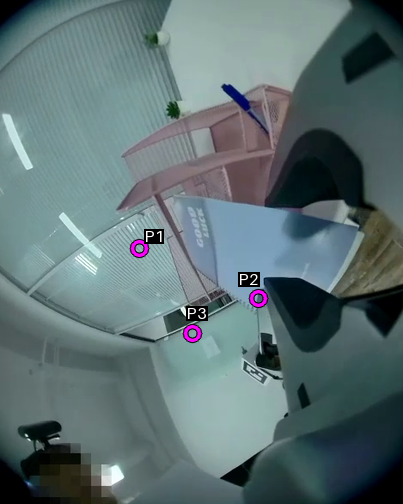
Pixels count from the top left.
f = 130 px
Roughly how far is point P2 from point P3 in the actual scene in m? 2.27
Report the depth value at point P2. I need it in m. 0.17
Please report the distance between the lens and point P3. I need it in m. 2.01
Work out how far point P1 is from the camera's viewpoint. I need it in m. 0.77
